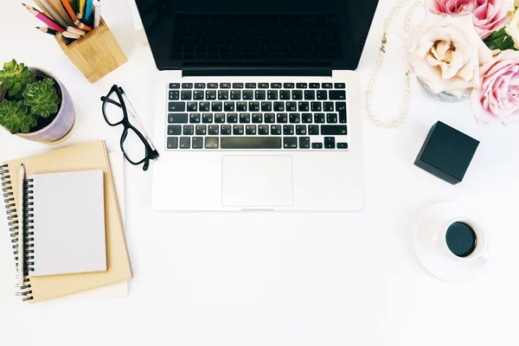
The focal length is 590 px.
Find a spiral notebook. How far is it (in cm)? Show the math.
Location: (65, 222)
Endpoints: (64, 173), (67, 273)
Apparent span = √((67 − 64)² + (273 − 173)²) = 100 px
Physical span ≈ 14.8 cm
Depth = focal length × physical span / apparent span = 590 × 14.8 / 100 = 87.3 cm
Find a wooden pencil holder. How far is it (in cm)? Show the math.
Location: (95, 53)
Endpoints: (61, 48), (125, 56)
Apparent span = √((125 − 61)² + (56 − 48)²) = 64 px
Physical span ≈ 9.7 cm
Depth = focal length × physical span / apparent span = 590 × 9.7 / 64 = 89.4 cm
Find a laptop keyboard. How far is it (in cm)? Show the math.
Location: (256, 116)
Endpoints: (168, 116), (346, 116)
Apparent span = 346 − 168 = 178 px
Physical span ≈ 27.0 cm
Depth = focal length × physical span / apparent span = 590 × 27.0 / 178 = 89.5 cm
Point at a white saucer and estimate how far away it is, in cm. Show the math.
Location: (431, 248)
Endpoints: (431, 207), (457, 280)
Apparent span = √((457 − 431)² + (280 − 207)²) = 77 px
Physical span ≈ 11.3 cm
Depth = focal length × physical span / apparent span = 590 × 11.3 / 77 = 86.6 cm
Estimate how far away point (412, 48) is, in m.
0.717
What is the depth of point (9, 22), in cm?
93.7
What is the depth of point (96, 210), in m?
0.867
